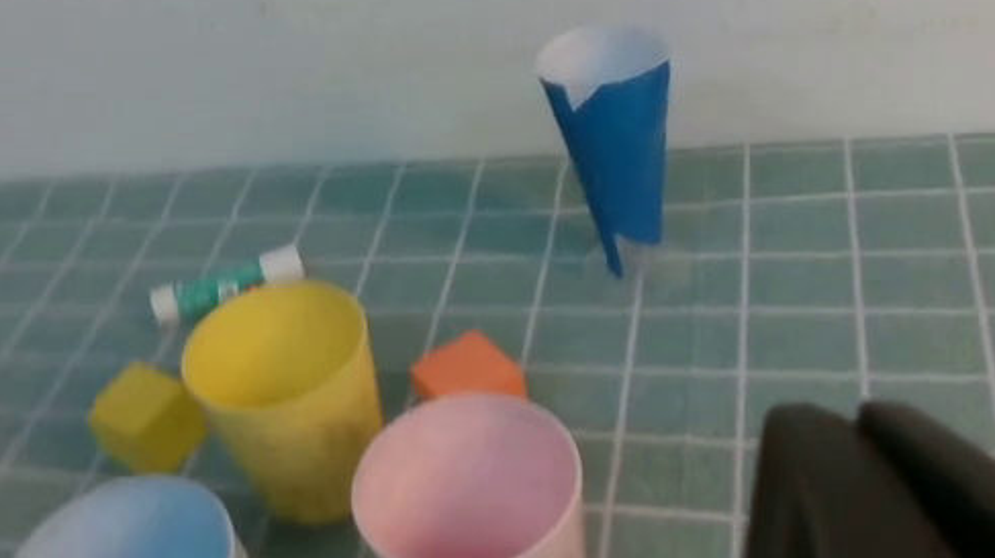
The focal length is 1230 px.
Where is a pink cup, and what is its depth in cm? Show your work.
Location: (468, 499)
Edge pixels: (354, 507), (581, 507)
Size in pixels = 581 − 354 = 227 px
Actual size ≈ 7.9 cm
Distance = focal length × actual size / size in pixels = 1230 × 7.9 / 227 = 42.8 cm
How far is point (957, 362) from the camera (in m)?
0.524
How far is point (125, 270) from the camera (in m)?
0.719
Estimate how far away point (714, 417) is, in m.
0.531
